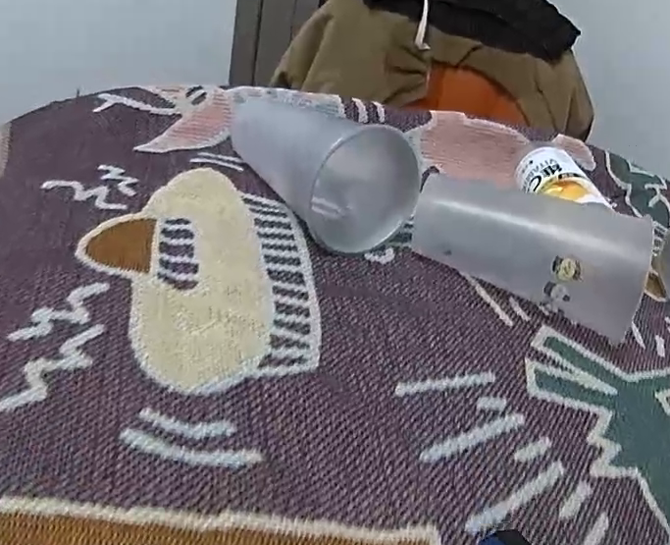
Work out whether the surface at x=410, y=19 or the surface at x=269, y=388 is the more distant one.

The surface at x=410, y=19.

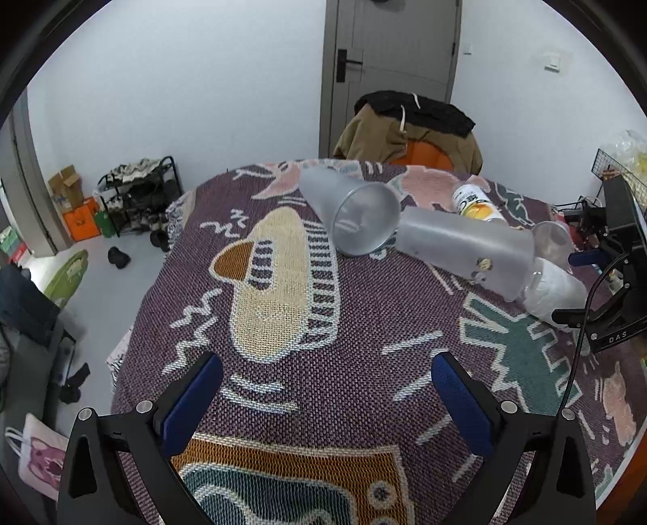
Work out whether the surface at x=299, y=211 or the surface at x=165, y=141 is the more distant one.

The surface at x=165, y=141.

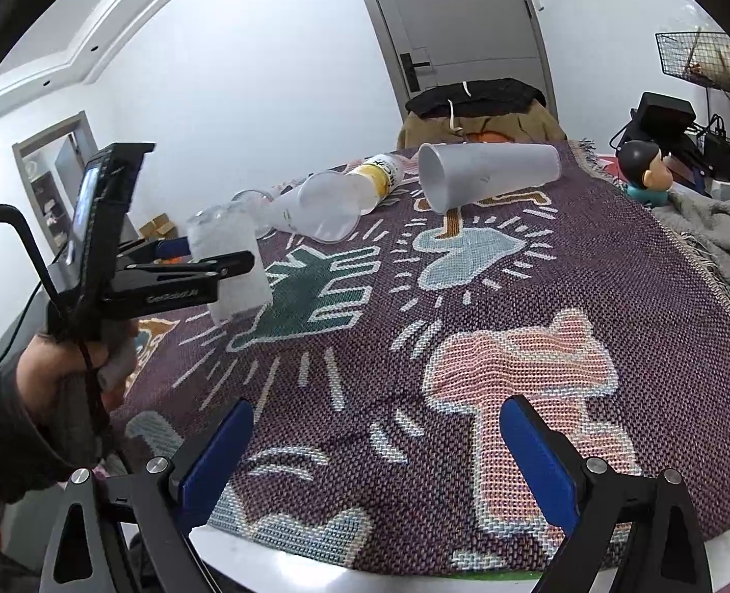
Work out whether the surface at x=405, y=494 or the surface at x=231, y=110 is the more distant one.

The surface at x=231, y=110.

